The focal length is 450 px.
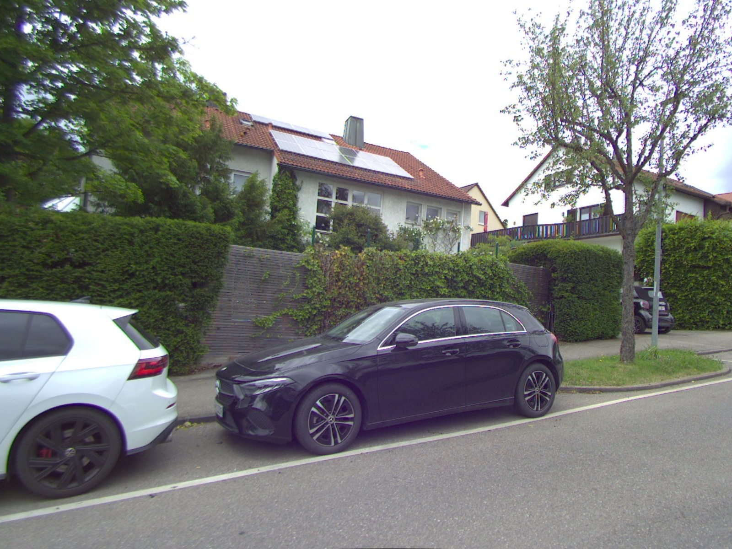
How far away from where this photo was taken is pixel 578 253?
1214cm

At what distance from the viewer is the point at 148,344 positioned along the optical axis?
401 centimetres

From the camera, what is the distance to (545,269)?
12.8 meters

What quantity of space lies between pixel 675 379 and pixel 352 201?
1305 cm

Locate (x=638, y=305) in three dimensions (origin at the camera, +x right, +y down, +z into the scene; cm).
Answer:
(902, 98, 1433)

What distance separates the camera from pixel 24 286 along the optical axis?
6751 mm

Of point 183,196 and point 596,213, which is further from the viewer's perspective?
point 596,213

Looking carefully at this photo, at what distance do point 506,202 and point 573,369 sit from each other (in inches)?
1109

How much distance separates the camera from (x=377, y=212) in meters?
18.6

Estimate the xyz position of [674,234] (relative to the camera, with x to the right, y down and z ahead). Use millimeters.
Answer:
(12544, -1577, 17546)

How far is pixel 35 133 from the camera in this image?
9.24 meters

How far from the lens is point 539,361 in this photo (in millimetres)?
5580

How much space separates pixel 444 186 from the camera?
2039 centimetres

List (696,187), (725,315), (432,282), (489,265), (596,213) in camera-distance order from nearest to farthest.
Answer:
(432,282) < (489,265) < (725,315) < (596,213) < (696,187)

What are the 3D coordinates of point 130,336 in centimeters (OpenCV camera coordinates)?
(-206, 52, 410)

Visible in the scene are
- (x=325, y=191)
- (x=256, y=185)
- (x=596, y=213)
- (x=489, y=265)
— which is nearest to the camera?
(x=489, y=265)

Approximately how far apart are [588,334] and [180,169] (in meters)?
12.4

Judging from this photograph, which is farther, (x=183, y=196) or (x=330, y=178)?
(x=330, y=178)

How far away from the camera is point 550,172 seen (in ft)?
28.1

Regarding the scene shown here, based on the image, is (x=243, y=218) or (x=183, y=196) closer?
(x=183, y=196)

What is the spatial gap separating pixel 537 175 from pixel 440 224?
9281 mm

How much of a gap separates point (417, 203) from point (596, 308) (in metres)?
9.11

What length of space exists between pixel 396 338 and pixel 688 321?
17623 mm
